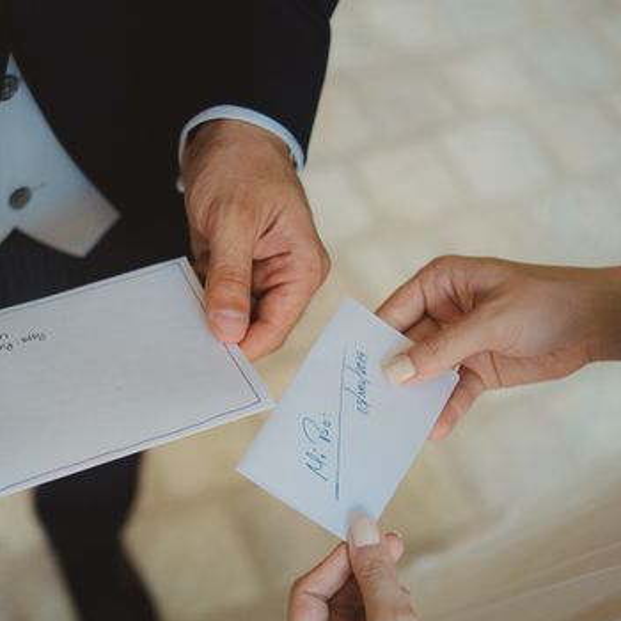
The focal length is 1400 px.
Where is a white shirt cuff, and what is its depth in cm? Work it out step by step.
Pixel: (245, 119)
Endpoints: (181, 132), (291, 132)
Apparent span = 291 − 181 = 110 px
Actual span ≈ 7.1 cm
Depth = focal length × actual span ÷ apparent span = 1400 × 7.1 ÷ 110 = 90.4 cm
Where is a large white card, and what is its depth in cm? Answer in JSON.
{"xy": [86, 377], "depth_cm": 80.8}
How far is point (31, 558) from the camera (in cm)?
130.0
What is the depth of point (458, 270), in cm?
87.4
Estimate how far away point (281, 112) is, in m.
0.906
